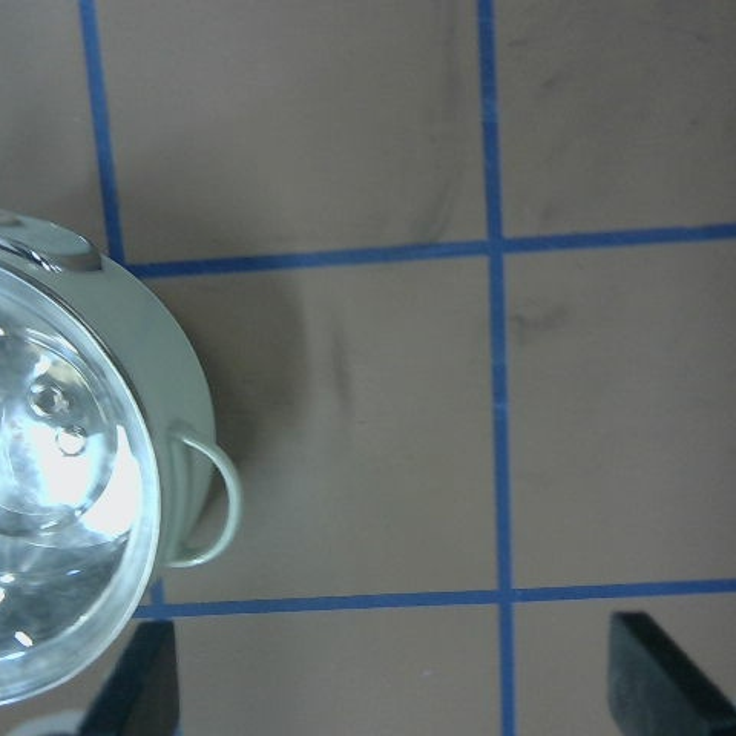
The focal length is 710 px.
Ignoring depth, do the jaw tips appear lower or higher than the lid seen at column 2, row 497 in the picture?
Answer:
lower
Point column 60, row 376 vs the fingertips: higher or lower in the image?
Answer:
higher
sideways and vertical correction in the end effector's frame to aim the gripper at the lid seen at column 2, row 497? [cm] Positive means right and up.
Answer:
-20.7, -4.1
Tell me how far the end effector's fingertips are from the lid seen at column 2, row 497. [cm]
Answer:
32.8
